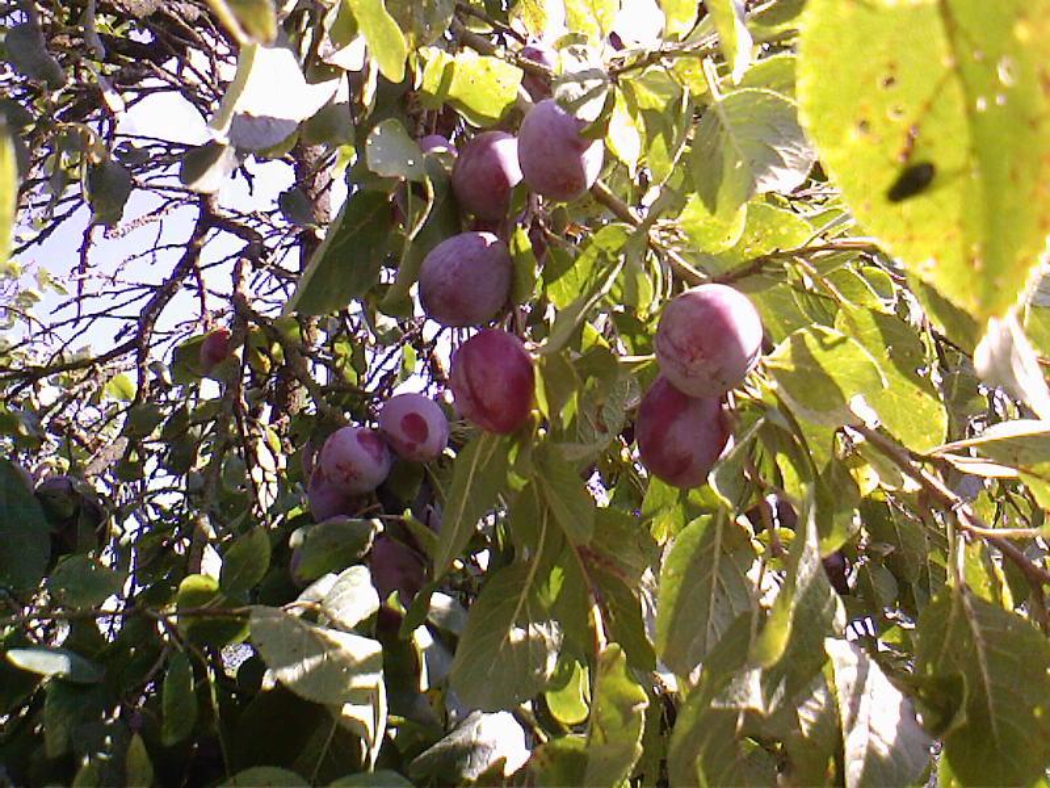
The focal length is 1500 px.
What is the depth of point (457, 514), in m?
0.581
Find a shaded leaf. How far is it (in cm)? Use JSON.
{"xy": [505, 644], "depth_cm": 59.9}
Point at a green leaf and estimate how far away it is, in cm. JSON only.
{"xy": [702, 590], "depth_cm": 57.5}
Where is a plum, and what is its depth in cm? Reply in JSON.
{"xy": [709, 340], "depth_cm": 52.7}
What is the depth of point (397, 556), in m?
0.736
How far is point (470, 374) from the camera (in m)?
0.563
